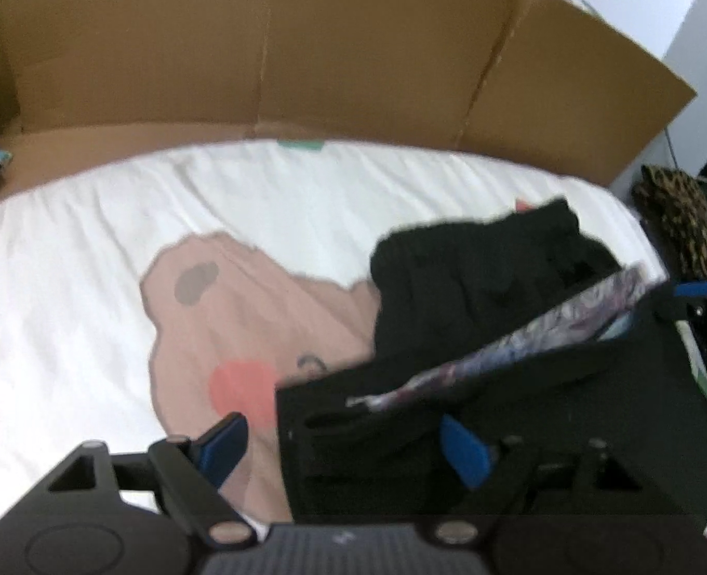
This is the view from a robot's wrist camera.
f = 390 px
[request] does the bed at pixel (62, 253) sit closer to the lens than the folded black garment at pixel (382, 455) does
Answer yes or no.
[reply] No.
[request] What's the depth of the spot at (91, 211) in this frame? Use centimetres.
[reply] 23.4 centimetres, roughly.
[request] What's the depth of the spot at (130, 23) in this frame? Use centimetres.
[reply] Roughly 28.0 centimetres from the viewpoint.
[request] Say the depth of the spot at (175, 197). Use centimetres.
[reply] About 25.6 centimetres from the camera.
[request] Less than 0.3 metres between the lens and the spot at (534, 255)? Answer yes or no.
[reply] Yes.
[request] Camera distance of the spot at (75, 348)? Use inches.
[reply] Close to 7.0 inches.
